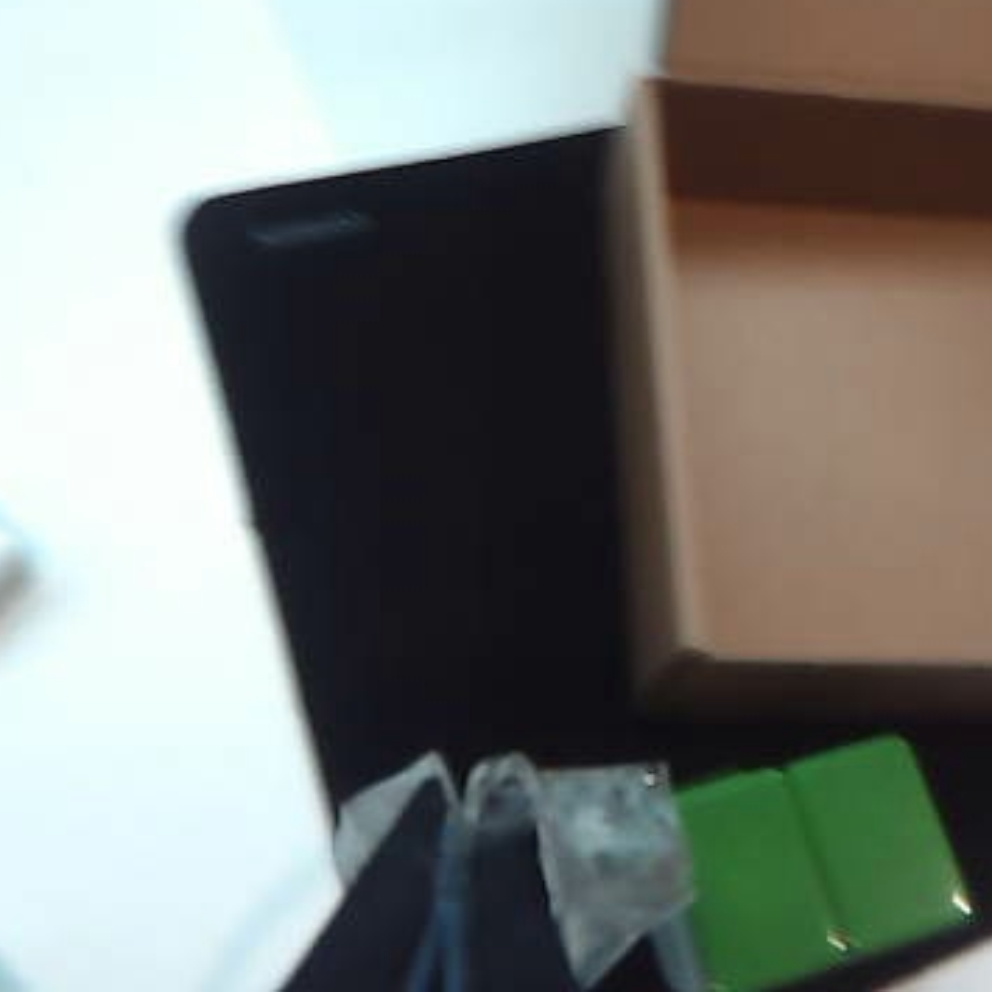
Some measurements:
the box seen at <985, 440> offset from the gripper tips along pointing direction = 278 millimeters
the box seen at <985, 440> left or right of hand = Right
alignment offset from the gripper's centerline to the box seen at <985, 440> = 137 millimeters right and 152 millimeters down
